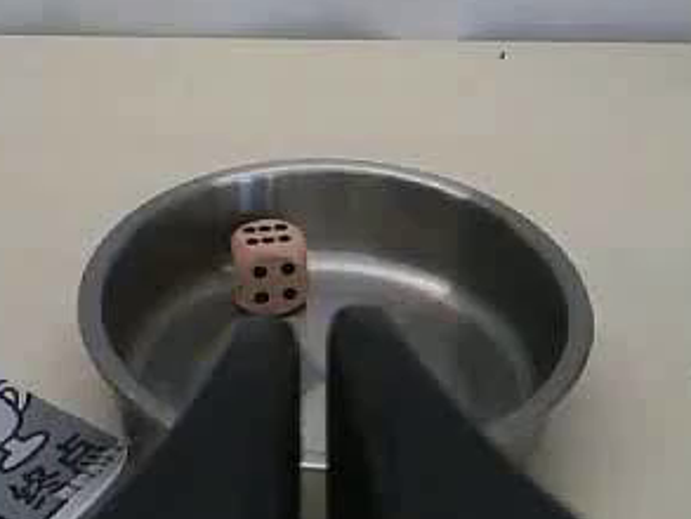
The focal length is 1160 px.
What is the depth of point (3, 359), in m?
0.443
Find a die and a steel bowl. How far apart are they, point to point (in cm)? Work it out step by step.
Die: pixel (265, 244), depth ~ 46.3 cm
Steel bowl: pixel (487, 296), depth ~ 45.6 cm
Offset in the image plane ~ 8.9 cm
Depth offset = 46.3 - 45.6 = 0.7 cm
Straight-line distance = sqrt(offset in the image plane**2 + depth offset**2) = sqrt(8.9**2 + 0.7**2) = 8.9 cm
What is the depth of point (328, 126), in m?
0.610
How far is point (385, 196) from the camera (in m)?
0.483
